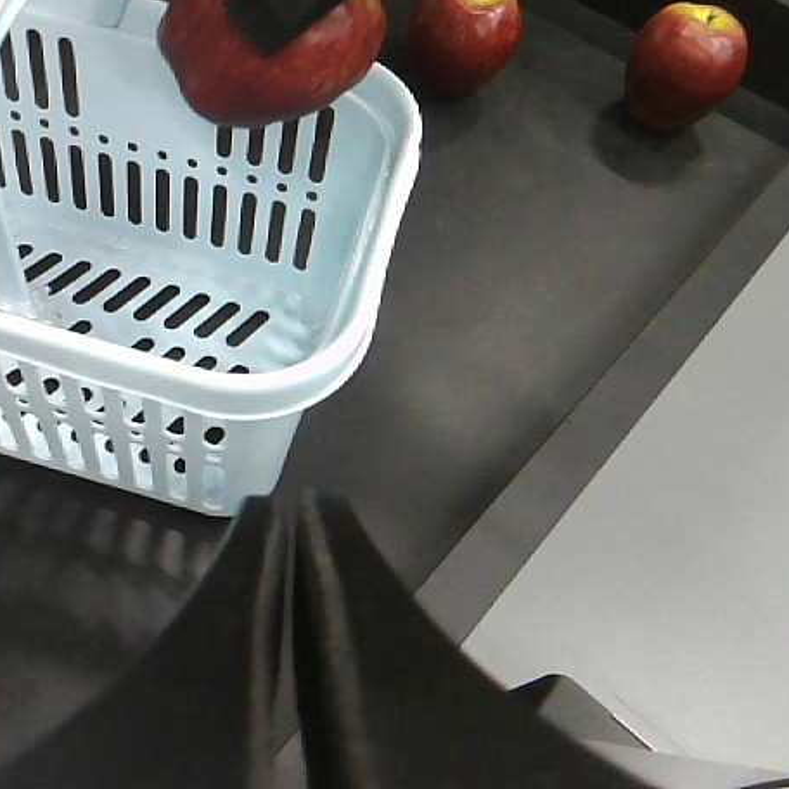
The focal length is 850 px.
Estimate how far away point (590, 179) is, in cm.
59.0
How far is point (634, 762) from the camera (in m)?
0.334
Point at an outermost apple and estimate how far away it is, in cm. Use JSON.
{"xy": [689, 52], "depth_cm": 57.5}
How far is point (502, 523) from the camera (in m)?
0.345
